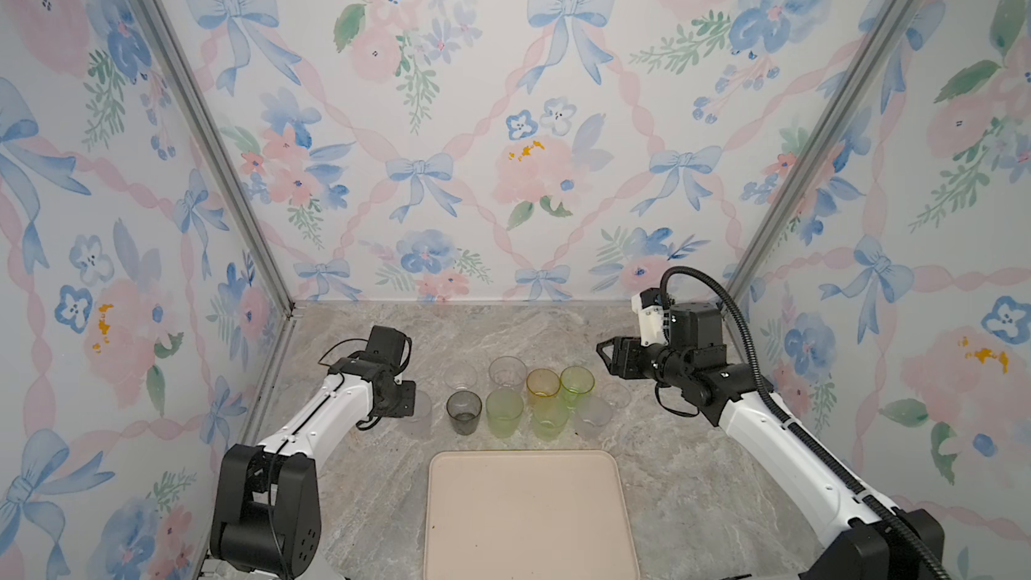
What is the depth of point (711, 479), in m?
0.933
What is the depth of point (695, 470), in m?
0.945
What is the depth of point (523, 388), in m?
1.005
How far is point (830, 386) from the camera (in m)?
0.916
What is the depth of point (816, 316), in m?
0.956
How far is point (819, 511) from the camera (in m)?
0.462
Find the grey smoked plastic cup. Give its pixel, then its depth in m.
(464, 410), 1.042 m
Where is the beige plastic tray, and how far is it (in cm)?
(500, 522), 86.9 cm
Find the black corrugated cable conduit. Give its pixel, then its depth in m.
(824, 452), 0.480 m
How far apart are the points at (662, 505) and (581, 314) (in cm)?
53.3
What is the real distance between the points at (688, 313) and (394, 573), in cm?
65.1
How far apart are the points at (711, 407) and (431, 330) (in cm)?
75.5
